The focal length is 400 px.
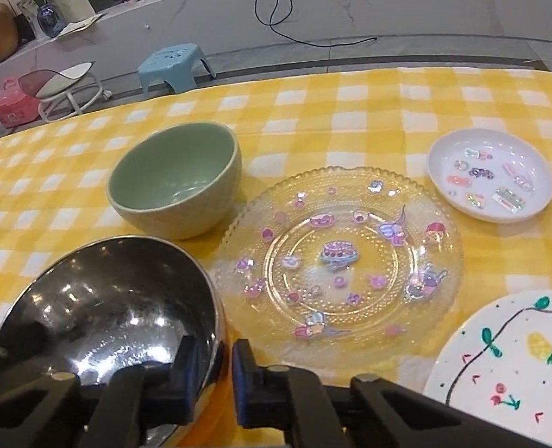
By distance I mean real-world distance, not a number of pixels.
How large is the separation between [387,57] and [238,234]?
3.940 ft

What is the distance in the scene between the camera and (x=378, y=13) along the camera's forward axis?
131.4 cm

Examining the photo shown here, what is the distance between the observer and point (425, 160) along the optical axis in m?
0.29

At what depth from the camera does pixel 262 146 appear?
341 millimetres

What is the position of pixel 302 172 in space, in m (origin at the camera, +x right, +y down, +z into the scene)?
(0.020, -0.038, 0.300)

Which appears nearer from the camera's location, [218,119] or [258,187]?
[258,187]

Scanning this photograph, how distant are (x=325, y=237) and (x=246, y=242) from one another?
5.2cm

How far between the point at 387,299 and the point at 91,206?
0.27 m

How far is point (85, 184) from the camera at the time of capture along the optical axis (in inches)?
14.64

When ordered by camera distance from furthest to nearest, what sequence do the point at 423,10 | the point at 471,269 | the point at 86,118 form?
the point at 423,10 > the point at 86,118 > the point at 471,269

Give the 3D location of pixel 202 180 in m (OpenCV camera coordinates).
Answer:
(-0.054, -0.033, 0.301)

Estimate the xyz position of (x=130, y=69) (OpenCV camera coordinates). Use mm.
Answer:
(-625, -703, 1643)

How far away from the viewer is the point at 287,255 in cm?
25.4

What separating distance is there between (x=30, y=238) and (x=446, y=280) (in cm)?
34.5

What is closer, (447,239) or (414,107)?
(447,239)

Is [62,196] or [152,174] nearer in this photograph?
[152,174]

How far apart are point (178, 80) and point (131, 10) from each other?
0.53 meters

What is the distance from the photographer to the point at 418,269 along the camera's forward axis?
22.5 cm

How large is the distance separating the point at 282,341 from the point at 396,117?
22.0cm

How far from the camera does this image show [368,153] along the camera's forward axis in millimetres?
309

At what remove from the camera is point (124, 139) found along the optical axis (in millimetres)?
413

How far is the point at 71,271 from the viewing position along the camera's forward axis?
17.4 cm

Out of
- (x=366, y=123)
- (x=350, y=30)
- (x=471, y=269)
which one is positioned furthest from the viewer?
(x=350, y=30)
